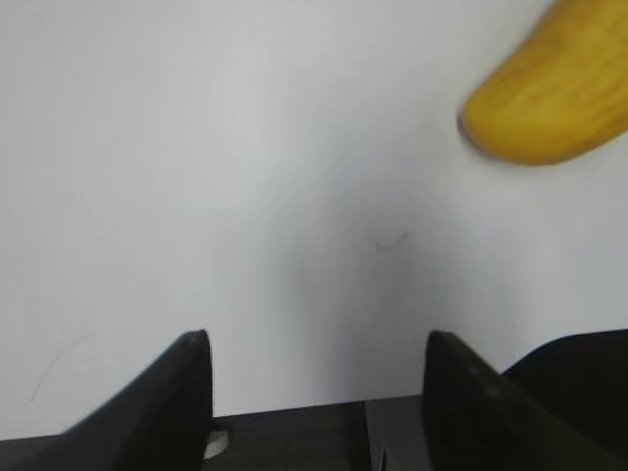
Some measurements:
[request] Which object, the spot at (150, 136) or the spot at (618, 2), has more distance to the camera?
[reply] My answer is the spot at (150, 136).
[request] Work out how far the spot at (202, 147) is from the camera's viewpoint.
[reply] Its depth is about 25.6 cm.
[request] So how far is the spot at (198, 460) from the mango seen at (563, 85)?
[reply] 19.7 cm or so.
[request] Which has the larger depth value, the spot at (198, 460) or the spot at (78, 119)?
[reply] The spot at (78, 119) is further.
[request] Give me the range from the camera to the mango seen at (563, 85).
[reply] 22.0 cm from the camera.
